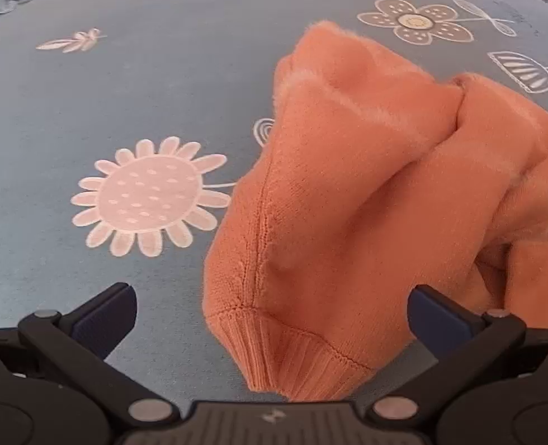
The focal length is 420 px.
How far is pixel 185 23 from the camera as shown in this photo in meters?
0.575

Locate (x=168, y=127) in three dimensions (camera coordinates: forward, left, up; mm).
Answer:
(417, 109, 97)

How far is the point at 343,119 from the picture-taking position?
0.770 ft

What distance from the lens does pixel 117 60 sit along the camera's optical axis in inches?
20.34

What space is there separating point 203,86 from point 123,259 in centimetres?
23.6

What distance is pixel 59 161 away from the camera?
1.296 ft

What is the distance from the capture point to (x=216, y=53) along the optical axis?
509mm

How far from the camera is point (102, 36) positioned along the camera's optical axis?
1.878ft

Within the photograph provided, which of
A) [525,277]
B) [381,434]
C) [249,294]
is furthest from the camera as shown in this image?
[525,277]

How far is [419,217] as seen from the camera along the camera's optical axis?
22.3 centimetres

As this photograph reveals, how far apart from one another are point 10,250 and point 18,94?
284mm

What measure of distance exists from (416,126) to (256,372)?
16.8cm

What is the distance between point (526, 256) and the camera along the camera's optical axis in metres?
0.250

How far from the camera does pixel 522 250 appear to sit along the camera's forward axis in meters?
0.251

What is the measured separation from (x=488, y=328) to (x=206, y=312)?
0.154 m

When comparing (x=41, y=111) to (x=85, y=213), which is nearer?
(x=85, y=213)

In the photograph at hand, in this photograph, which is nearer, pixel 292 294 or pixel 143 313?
pixel 292 294

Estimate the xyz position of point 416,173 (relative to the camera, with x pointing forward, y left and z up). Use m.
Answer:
(0.232, -0.082, 0.028)

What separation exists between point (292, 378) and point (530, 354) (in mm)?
154

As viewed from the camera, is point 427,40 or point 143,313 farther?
point 427,40

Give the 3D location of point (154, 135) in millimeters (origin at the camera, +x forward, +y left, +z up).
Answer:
(411, 122, 88)

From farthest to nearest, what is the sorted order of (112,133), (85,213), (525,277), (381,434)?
(112,133), (85,213), (525,277), (381,434)

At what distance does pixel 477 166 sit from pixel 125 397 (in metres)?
0.222
